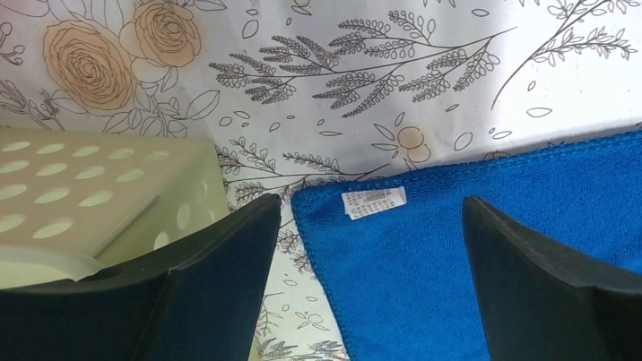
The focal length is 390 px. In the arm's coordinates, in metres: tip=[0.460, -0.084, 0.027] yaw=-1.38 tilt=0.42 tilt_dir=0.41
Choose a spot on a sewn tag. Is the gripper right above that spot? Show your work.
Sewn tag: at (366, 203)
Spot straight below the gripper: (376, 173)
Error right in the picture: about -0.005 m
Error up in the picture: about -0.015 m
Picture right, in the arm's axes = (cos(yaw), sin(yaw)) = (cos(-1.38), sin(-1.38)) = (0.190, -0.982)
Picture up, in the arm's axes = (-sin(yaw), cos(yaw)) = (0.982, 0.190)
Move = error right * picture right + error up * picture up = -0.005 * (0.190, -0.982) + (-0.015) * (0.982, 0.190) = (-0.016, 0.002) m
Goal = tip + move = (0.460, -0.084) + (-0.016, 0.002) = (0.444, -0.082) m
Distance to move = sqrt((-0.016)^2 + 0.002^2) = 0.016 m
Lined up (within 0.02 m)? 0.016 < 0.02, so yes
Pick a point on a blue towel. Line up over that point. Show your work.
Blue towel: at (640, 195)
Spot straight below the gripper: (376, 173)
Error right in the picture: about 0.110 m
Error up in the picture: about -0.003 m
Picture right, in the arm's axes = (cos(yaw), sin(yaw)) = (cos(-1.38), sin(-1.38)) = (0.190, -0.982)
Picture up, in the arm's axes = (-sin(yaw), cos(yaw)) = (0.982, 0.190)
Move = error right * picture right + error up * picture up = 0.110 * (0.190, -0.982) + (-0.003) * (0.982, 0.190) = (0.018, -0.109) m
Goal = tip + move = (0.460, -0.084) + (0.018, -0.109) = (0.478, -0.193) m
Distance to move = sqrt(0.018^2 + (-0.109)^2) = 0.110 m
Lined up to begin with (within 0.02 m)? 0.110 >= 0.02, so no
